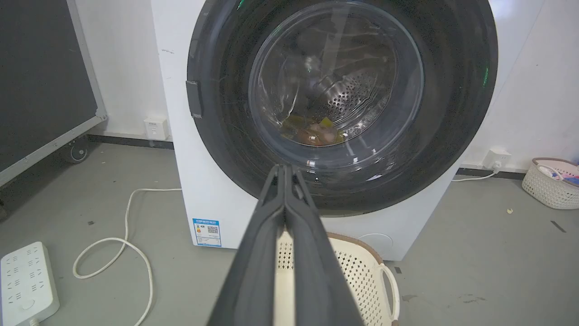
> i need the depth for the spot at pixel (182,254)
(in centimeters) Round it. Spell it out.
Sixty-four centimetres.
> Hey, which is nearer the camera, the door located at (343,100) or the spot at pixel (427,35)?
The spot at pixel (427,35).
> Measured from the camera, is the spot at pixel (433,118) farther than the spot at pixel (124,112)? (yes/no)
No.
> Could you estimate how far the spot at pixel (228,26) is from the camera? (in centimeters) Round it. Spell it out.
Thirty-three centimetres.
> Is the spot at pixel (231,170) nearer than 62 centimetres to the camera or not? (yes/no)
Yes.
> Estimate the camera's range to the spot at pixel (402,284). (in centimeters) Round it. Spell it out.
Sixty-two centimetres.
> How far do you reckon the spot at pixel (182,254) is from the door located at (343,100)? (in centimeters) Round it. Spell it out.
Sixty-one centimetres.
